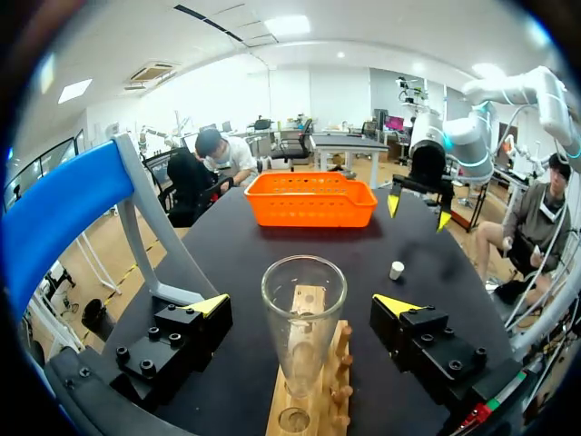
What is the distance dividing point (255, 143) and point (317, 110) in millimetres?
2645

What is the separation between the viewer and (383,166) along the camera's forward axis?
3.763m

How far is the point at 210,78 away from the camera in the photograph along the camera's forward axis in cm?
360.2

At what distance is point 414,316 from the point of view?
6.1cm

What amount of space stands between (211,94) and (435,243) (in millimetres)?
6190

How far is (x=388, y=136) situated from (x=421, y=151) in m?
4.725

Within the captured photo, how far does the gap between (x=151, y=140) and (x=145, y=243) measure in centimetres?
158.6

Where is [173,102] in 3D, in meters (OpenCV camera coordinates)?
(-3.427, -3.411, 3.562)

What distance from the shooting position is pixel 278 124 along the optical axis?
3.683m

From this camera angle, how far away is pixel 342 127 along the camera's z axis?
10.543 ft

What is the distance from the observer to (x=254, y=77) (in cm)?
390.4

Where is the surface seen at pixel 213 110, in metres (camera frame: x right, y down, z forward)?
(-2.526, -3.439, 4.485)

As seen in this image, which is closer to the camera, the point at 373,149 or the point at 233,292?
the point at 233,292

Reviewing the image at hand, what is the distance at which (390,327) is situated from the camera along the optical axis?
72 millimetres

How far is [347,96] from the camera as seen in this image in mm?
4073

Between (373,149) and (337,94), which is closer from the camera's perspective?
(373,149)

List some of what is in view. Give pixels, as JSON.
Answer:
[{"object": "clear glass test tube", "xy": [301, 318]}]

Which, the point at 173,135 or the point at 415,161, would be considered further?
the point at 173,135
